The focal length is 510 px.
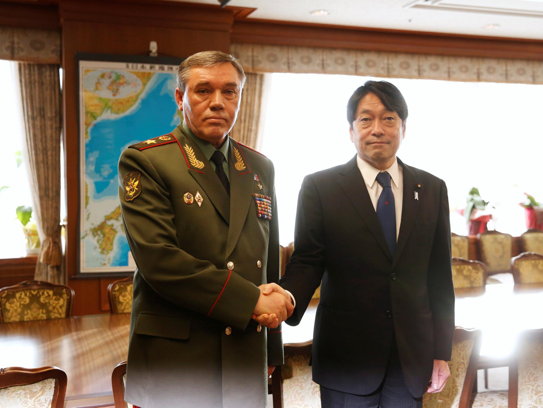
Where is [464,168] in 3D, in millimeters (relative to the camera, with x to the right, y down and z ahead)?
(2592, -483, 6919)

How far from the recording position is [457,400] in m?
2.11

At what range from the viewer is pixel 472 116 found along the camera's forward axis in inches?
272

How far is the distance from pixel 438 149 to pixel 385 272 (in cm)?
561

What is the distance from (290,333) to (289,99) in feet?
13.0

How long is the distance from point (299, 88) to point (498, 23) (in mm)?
2279

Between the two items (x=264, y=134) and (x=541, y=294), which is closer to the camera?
(x=541, y=294)

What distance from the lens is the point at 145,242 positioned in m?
1.28

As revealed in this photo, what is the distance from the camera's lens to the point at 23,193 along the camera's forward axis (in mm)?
5178

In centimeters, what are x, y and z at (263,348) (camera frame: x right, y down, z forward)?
(-2, 41, 146)

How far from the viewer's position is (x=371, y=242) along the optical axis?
1612mm

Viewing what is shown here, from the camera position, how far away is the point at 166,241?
4.30 feet

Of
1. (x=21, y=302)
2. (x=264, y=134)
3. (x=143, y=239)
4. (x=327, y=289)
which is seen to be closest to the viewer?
(x=143, y=239)

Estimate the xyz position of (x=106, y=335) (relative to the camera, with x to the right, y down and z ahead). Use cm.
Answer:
(-87, 70, 273)

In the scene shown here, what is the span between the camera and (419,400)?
1562mm

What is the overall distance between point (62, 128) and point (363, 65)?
3.30 m

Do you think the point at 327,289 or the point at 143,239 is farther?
the point at 327,289

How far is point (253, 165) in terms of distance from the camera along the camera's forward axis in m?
1.60

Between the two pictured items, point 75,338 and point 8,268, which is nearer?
point 75,338

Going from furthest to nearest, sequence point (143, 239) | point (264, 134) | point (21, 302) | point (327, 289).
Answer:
point (264, 134), point (21, 302), point (327, 289), point (143, 239)

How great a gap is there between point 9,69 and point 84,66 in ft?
3.52

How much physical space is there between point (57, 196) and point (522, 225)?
5.93 meters

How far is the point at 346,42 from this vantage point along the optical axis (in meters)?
5.75
